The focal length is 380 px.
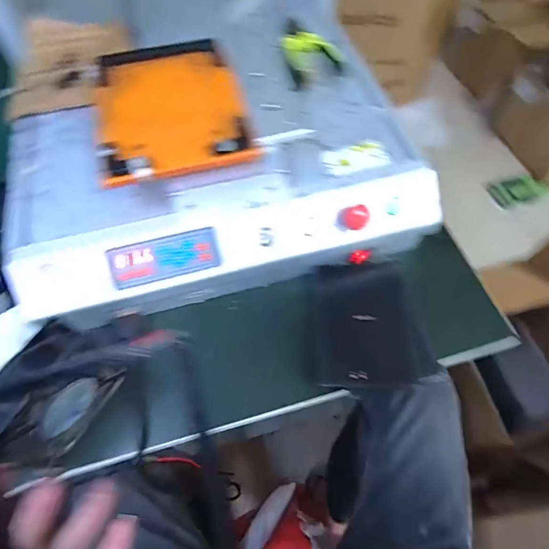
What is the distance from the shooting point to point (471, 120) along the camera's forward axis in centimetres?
167.7

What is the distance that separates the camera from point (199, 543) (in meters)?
0.505

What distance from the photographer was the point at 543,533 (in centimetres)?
55.0

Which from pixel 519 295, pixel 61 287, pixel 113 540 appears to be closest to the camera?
pixel 113 540

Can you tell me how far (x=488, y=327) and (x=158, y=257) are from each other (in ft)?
1.273

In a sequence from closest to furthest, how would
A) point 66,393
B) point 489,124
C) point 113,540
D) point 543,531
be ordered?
point 113,540 < point 66,393 < point 543,531 < point 489,124

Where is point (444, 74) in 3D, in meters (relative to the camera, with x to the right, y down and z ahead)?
(0.771, -0.911, 1.719)

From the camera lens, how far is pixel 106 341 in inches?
16.23

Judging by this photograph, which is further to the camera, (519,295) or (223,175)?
(519,295)

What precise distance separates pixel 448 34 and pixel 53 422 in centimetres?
206.2

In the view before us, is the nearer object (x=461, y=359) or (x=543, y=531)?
(x=461, y=359)

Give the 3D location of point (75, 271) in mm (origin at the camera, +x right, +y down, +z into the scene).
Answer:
(-205, -3, 392)

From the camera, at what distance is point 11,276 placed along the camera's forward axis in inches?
14.87

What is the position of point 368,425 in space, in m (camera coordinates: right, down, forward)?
(0.147, 0.237, 0.598)

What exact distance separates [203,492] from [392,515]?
1.946ft

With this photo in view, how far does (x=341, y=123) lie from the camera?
474 mm

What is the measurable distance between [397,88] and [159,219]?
1716mm

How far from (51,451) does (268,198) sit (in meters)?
0.332

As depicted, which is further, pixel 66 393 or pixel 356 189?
pixel 356 189

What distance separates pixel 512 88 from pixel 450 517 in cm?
164.1

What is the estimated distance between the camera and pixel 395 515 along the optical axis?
47.2cm

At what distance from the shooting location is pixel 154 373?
44.9 cm

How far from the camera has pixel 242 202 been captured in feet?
1.304
